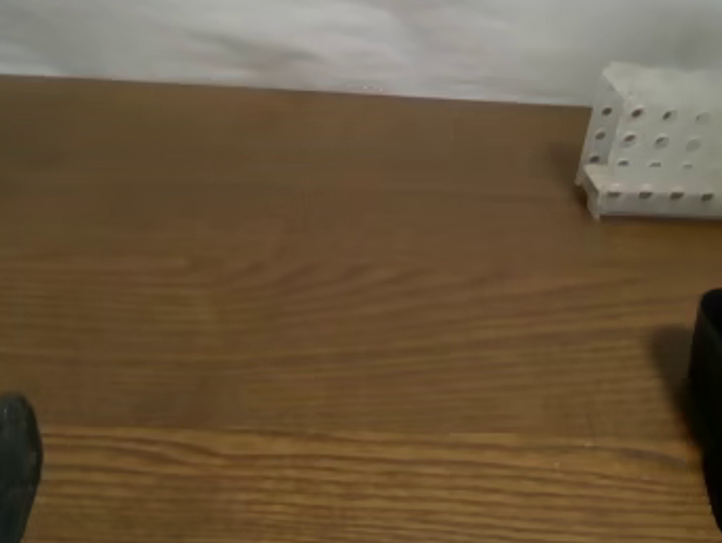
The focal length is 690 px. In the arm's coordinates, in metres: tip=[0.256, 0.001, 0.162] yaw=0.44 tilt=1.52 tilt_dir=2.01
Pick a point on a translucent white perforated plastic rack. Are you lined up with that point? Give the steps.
Translucent white perforated plastic rack: at (712, 144)
Going straight down, the gripper lands: below the picture
Error right in the picture: about 0.227 m
Error up in the picture: about 0.348 m
Picture right, in the arm's axes = (cos(yaw), sin(yaw)) = (cos(0.44), sin(0.44)) = (0.905, 0.426)
Picture up, in the arm's axes = (-sin(yaw), cos(yaw)) = (-0.426, 0.905)
Move = error right * picture right + error up * picture up = 0.227 * (0.905, 0.426) + 0.348 * (-0.426, 0.905) = (0.057, 0.412) m
Goal = tip + move = (0.256, 0.001) + (0.057, 0.412) = (0.313, 0.413) m
Distance to move = sqrt(0.057^2 + 0.412^2) = 0.416 m
Lined up (within 0.02 m)? 0.416 >= 0.02, so no
